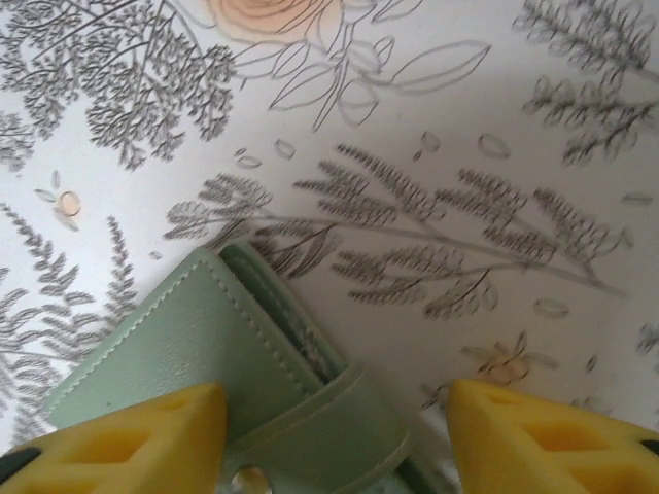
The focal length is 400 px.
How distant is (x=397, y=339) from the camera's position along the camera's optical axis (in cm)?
9.6

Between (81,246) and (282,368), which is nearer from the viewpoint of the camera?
(282,368)

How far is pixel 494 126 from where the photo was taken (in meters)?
0.084

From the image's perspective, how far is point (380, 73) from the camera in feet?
0.293

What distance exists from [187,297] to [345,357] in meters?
0.042

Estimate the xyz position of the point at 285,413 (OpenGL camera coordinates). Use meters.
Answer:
(-0.010, -0.037, -0.090)

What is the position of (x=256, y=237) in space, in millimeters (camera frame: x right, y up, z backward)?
(-19, 2, -104)

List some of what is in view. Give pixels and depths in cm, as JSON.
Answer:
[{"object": "table", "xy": [432, 154], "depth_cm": 8.9}, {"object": "green card holder", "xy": [196, 355], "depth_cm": 9.8}]

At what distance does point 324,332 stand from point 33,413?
11.3 centimetres

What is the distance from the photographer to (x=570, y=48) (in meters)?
0.079

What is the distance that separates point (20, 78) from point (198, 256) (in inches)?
3.29

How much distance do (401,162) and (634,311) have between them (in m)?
0.057

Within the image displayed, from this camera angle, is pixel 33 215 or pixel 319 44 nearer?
pixel 319 44

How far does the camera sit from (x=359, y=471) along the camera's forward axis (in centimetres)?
8.7

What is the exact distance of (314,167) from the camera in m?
0.097

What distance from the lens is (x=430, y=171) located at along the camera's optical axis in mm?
89

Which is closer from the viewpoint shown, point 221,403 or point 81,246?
point 221,403

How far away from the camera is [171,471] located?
0.212 ft
